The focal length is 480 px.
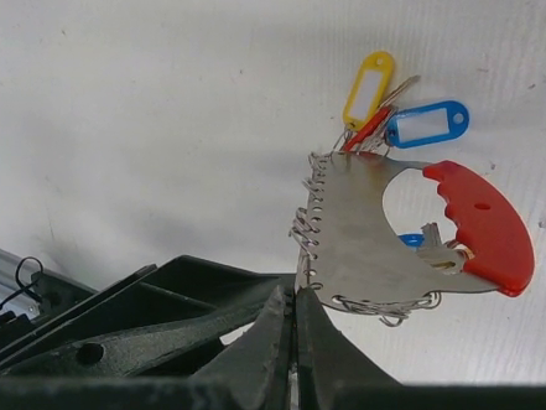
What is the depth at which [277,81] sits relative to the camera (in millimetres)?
337

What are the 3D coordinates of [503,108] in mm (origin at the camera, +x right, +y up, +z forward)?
(127, 53, 262)

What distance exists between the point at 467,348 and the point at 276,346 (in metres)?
0.27

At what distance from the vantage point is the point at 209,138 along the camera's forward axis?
1.271ft

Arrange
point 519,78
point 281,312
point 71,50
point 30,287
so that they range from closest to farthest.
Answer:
point 281,312 → point 519,78 → point 71,50 → point 30,287

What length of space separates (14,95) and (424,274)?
0.50 m

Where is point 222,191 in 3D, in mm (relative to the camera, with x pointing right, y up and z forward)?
(-41, 11, 399)

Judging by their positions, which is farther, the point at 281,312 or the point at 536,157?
the point at 536,157

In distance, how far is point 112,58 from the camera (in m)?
0.42

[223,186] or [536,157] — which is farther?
[223,186]

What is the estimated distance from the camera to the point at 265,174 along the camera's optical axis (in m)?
0.37

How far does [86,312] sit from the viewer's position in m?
0.20

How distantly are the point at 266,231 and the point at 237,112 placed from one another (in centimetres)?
9.4

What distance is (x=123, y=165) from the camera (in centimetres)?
45.8

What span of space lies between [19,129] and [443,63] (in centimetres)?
45.3

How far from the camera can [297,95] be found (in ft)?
1.09

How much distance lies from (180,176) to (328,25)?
7.25 inches

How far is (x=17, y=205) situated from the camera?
592mm

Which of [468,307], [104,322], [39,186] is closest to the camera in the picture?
[104,322]

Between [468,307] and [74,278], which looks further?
[74,278]

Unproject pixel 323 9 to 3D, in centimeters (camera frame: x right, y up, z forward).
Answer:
(3.2, 12.0, 30.3)

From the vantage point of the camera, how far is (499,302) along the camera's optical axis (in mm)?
295

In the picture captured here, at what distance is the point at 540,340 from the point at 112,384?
31.8 cm
